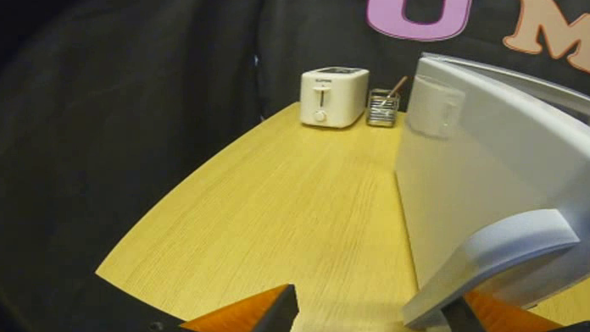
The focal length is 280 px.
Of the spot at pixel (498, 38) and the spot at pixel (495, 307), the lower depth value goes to the spot at pixel (495, 307).
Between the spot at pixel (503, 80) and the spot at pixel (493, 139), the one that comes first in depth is the spot at pixel (493, 139).
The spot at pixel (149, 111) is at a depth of 55.8 cm.
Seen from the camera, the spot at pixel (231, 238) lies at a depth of 33.8 cm.
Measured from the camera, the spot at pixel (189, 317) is 23.1 cm away.
